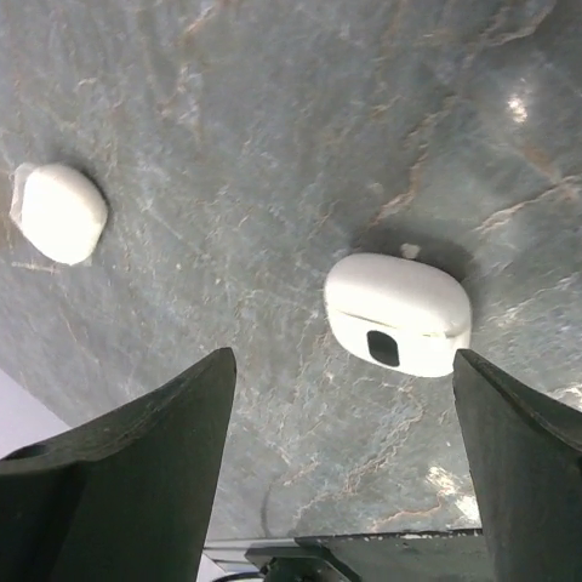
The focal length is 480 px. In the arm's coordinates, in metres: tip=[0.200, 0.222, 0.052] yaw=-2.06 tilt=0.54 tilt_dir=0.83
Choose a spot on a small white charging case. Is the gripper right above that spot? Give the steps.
Small white charging case: at (399, 314)
Spot straight below the gripper: (371, 321)
Offset right in the picture ~ 0.009 m
Offset up in the picture ~ 0.006 m
Picture right, in the arm's axes = (cos(yaw), sin(yaw)) = (cos(-2.06), sin(-2.06)) = (-0.470, -0.883)
Picture up, in the arm's axes = (-sin(yaw), cos(yaw)) = (0.883, -0.470)
Move = offset right * picture right + offset up * picture up = 0.009 * (-0.470, -0.883) + 0.006 * (0.883, -0.470) = (0.001, -0.011) m
Goal = tip + move = (0.200, 0.222) + (0.001, -0.011) = (0.201, 0.211) m
Length of the move = sqrt(0.001**2 + (-0.011)**2) = 0.011 m
Lined up (within 0.02 m)? 0.011 < 0.02, so yes
